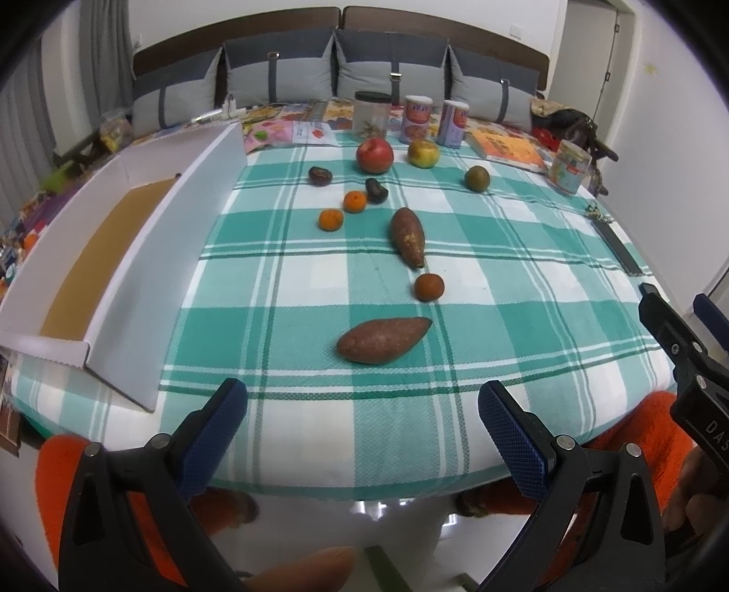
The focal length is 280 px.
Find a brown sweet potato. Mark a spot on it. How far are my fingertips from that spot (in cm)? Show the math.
Where the fingertips would meet: pixel (360, 374), depth ≈ 13.1 cm
Brown sweet potato: pixel (378, 340), depth ≈ 23.1 cm
Forward = object depth - fingertip depth = 23.1 - 13.1 = 10.0 cm
Right of the fingertips ≈ 1.5 cm
Down from the fingertips ≈ -0.3 cm
Total distance = sqrt(forward^2 + right^2 + down^2) = sqrt(10.0^2 + 1.5^2 + (-0.3)^2) = 10.1 cm
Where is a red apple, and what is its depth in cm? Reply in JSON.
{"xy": [376, 157], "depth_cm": 43.1}
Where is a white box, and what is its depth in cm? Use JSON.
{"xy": [122, 348], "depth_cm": 16.3}
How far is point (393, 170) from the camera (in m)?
0.482
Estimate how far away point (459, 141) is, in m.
0.585
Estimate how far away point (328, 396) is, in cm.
22.8
